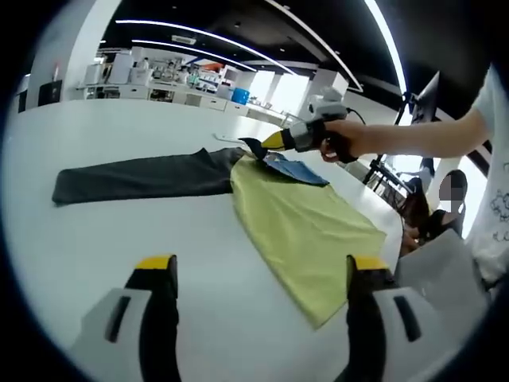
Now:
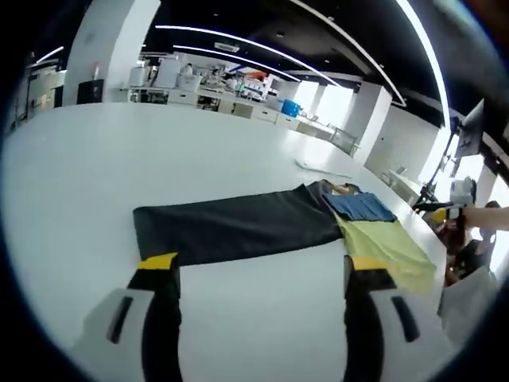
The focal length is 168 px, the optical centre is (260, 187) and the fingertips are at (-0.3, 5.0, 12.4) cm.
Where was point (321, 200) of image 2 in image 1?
[223, 162]
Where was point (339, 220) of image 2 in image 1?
[234, 176]
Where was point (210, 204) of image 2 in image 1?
[113, 164]
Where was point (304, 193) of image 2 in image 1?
[203, 156]
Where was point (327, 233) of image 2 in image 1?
[209, 185]
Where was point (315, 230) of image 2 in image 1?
[195, 182]
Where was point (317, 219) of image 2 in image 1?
[205, 174]
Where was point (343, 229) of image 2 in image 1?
[234, 184]
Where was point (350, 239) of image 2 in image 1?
[239, 193]
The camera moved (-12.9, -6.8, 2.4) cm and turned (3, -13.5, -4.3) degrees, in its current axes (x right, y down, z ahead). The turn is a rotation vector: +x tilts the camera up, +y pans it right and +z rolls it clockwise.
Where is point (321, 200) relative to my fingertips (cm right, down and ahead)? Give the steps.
In image 1: (223, 162)
Lens distortion: too large to triangulate
Estimated depth ≈ 35.1 cm
Right of the camera ≈ 13.4 cm
Down from the camera ≈ 2.8 cm
Offset = (right, down, depth) - fingertips = (13.4, 2.8, 35.1) - (-0.3, 5.0, 12.4) = (13.7, -2.2, 22.7) cm
Would closing now pinch that exact spot? no
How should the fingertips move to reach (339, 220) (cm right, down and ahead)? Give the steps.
In image 1: (234, 176)
Lens distortion: too large to triangulate
Estimated depth ≈ 30.0 cm
Right of the camera ≈ 15.4 cm
Down from the camera ≈ 6.4 cm
Offset = (right, down, depth) - fingertips = (15.4, 6.4, 30.0) - (-0.3, 5.0, 12.4) = (15.7, 1.4, 17.6) cm
Would closing now pinch that exact spot? no
